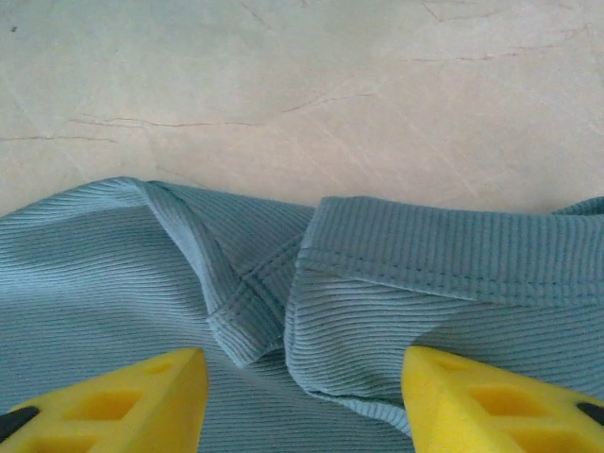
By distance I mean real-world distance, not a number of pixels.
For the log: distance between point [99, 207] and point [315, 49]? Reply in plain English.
roughly 9.2 cm

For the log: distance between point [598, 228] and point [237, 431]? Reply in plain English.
roughly 12.3 cm

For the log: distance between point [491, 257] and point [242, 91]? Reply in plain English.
roughly 9.7 cm

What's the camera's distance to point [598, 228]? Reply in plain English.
I'd say 8.0 cm.

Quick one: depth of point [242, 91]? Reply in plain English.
13.1 cm.

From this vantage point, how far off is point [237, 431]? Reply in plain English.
The camera is 13.0 cm from point [237, 431].

